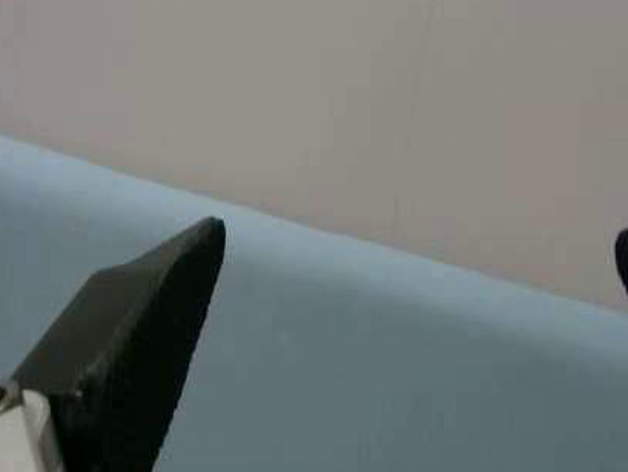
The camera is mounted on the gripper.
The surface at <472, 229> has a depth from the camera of 74.4 centimetres.
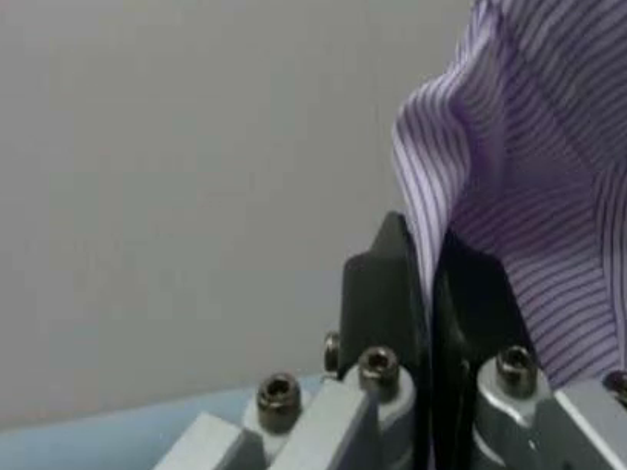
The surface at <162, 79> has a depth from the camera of 65.4 centimetres.
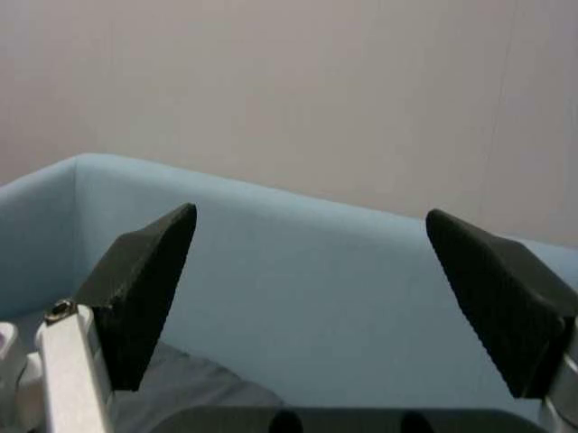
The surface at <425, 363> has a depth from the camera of 61.3 centimetres.
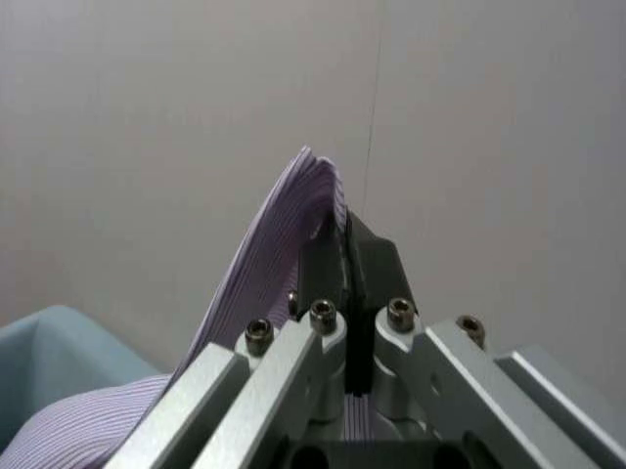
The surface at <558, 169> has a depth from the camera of 46.8 centimetres.
